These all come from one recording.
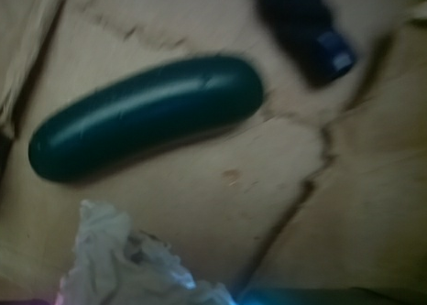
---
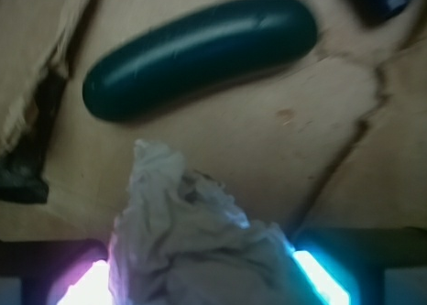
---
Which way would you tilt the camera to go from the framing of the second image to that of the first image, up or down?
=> Up
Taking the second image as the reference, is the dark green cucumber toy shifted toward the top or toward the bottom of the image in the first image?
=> Toward the bottom
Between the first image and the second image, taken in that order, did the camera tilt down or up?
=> Down
